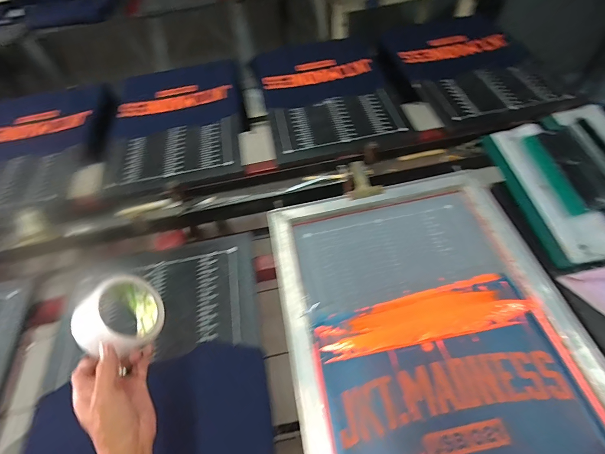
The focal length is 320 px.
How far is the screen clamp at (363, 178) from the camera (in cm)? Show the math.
Endpoints: (361, 161), (361, 198)
True span ≈ 8.6 cm
Span in pixels = 198 − 161 = 37 px
Distance = focal length × true span / span in pixels = 320 × 8.6 / 37 = 74.4 cm
